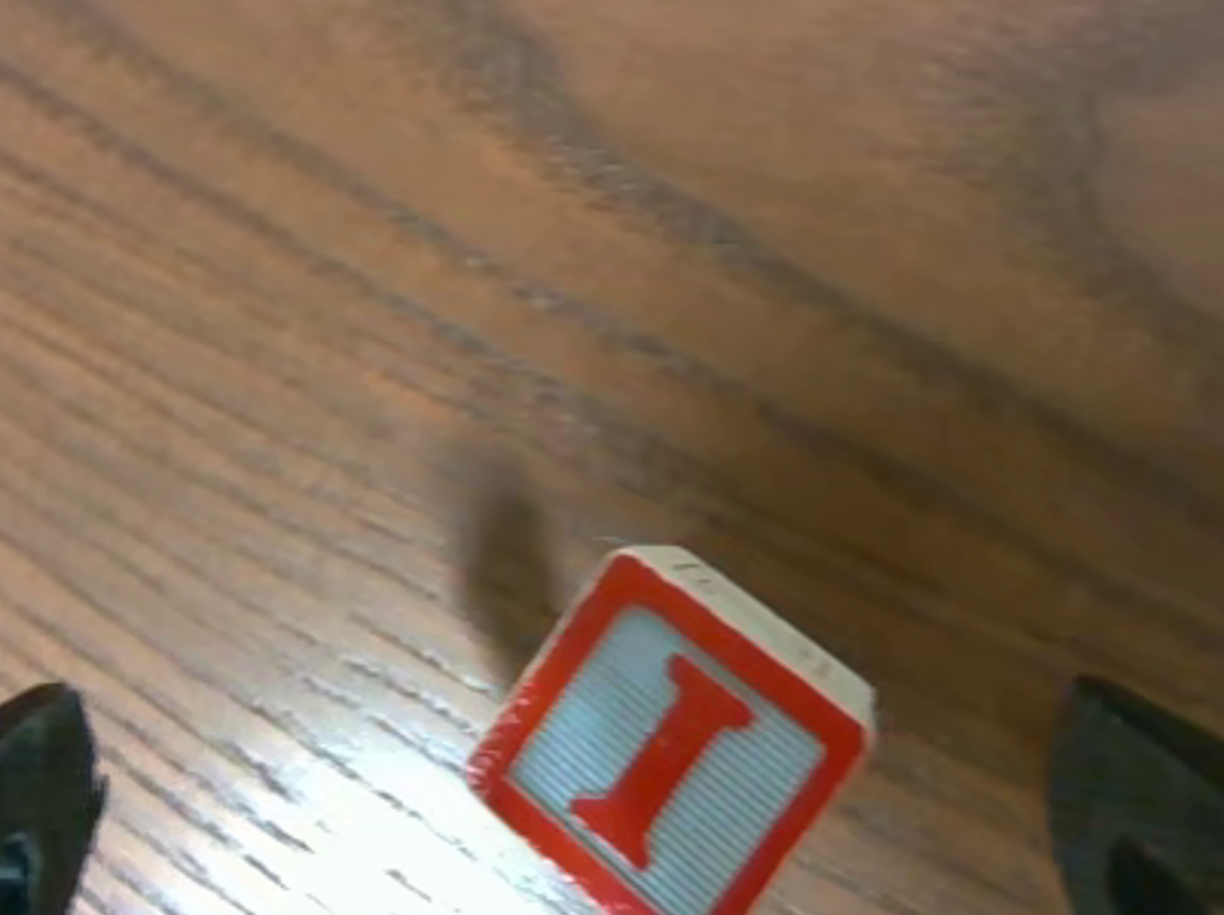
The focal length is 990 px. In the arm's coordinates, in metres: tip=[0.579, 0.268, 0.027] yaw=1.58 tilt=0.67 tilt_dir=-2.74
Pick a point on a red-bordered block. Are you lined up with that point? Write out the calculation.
Red-bordered block: pixel (676, 742)
Going straight down, the gripper lands at: (553, 761)
Error right in the image ≈ 0.012 m
Error up in the image ≈ 0.002 m
Image right, in the arm's axes = (cos(yaw), sin(yaw)) = (cos(1.58), sin(1.58)) = (-0.009, 1.000)
Image up, in the arm's axes = (-sin(yaw), cos(yaw)) = (-1.000, -0.009)
Move = error right × image right + error up × image up = 0.012 × (-0.009, 1.000) + 0.002 × (-1.000, -0.009) = (-0.002, 0.012) m
New position = tip + move = (0.579, 0.268) + (-0.002, 0.012) = (0.577, 0.280) m
Distance to move = √((-0.002)² + 0.012²) = 0.012 m
Lined up (within 0.02 m)? 0.012 < 0.02, so yes
